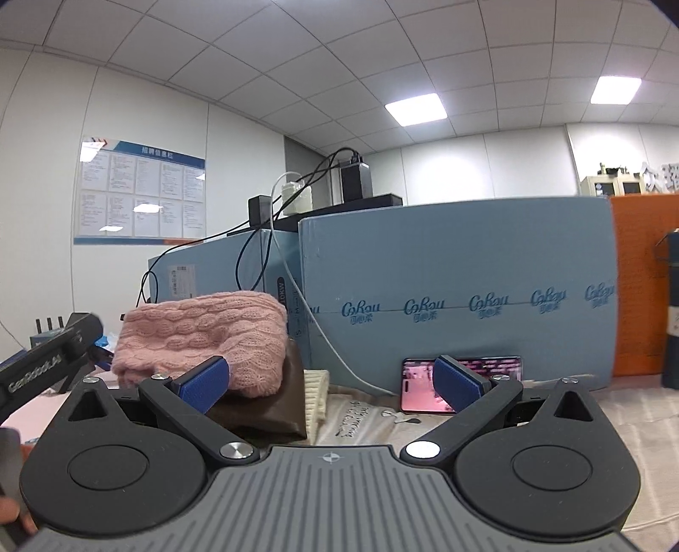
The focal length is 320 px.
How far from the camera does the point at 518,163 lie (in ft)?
10.32

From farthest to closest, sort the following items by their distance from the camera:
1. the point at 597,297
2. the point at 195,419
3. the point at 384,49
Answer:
the point at 384,49 → the point at 597,297 → the point at 195,419

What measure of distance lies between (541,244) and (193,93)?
3.03 meters

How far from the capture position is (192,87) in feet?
7.34

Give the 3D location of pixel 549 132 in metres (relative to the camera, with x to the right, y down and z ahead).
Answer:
(2.671, -1.826, 2.873)

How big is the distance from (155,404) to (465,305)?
0.37 metres

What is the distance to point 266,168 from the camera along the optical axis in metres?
3.29

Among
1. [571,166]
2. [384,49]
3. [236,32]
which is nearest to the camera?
[236,32]

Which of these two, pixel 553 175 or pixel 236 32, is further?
pixel 553 175

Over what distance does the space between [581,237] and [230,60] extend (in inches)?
102.84

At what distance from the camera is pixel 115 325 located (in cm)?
189.5

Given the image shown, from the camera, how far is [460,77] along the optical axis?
7.393 feet

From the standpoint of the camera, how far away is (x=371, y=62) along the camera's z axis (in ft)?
7.02

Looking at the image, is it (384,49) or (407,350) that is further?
(384,49)

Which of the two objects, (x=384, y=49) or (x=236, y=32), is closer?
(x=236, y=32)

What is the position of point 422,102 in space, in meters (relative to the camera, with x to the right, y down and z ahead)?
(0.937, -1.829, 2.775)

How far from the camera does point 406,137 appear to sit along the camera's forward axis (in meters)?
3.69

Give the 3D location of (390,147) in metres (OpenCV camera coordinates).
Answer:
(0.809, -1.851, 4.031)

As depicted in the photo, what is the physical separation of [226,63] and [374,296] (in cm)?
254.5

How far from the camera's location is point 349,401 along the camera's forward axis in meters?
0.40

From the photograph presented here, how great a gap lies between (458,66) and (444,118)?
105.1cm

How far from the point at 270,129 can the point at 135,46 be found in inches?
78.84

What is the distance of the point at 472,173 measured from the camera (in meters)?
3.47
